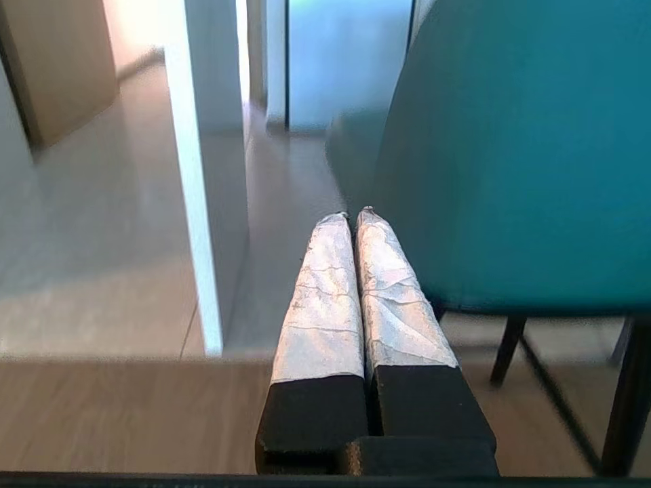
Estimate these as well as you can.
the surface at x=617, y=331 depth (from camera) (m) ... 1.21
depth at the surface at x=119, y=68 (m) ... 3.48
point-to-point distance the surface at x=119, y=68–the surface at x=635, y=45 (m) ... 3.93
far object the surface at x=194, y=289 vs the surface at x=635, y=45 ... surface at x=194, y=289
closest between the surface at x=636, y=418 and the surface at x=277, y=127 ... surface at x=636, y=418
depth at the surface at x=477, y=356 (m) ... 1.11
